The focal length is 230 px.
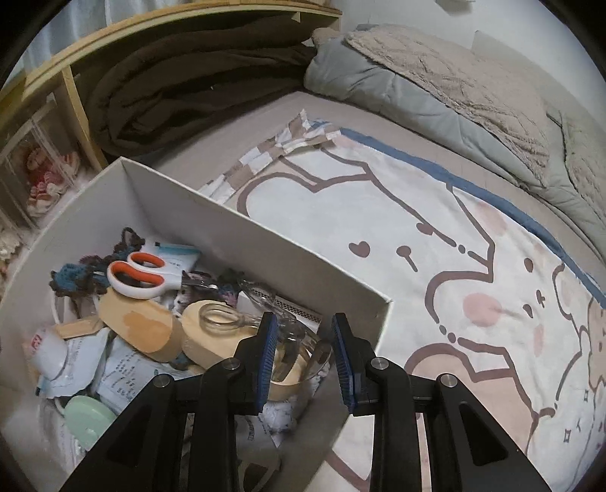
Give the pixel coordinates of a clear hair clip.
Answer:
(291, 336)

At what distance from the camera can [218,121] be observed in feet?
1.307

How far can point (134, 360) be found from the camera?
0.126m

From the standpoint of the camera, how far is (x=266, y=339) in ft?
0.316

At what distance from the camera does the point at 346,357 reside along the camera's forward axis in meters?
0.084

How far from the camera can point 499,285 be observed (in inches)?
9.30

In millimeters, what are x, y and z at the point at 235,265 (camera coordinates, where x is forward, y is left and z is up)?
(186, 56, -3)

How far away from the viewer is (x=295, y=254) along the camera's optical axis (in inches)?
5.20

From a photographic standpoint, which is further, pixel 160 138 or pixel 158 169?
pixel 158 169

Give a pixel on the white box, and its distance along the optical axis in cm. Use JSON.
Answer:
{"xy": [264, 242], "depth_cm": 14.0}

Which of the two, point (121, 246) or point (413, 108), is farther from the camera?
point (413, 108)

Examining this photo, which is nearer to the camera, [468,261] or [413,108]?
[468,261]

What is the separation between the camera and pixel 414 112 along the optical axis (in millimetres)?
447

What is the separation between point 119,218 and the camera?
0.189 metres

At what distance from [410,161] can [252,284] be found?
1.082 feet

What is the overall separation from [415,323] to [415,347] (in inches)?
1.07

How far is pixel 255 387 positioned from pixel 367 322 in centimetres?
8.1

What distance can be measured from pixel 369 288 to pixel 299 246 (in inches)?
1.69

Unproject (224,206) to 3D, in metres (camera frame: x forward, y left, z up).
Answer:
(0.135, 0.049, 0.033)
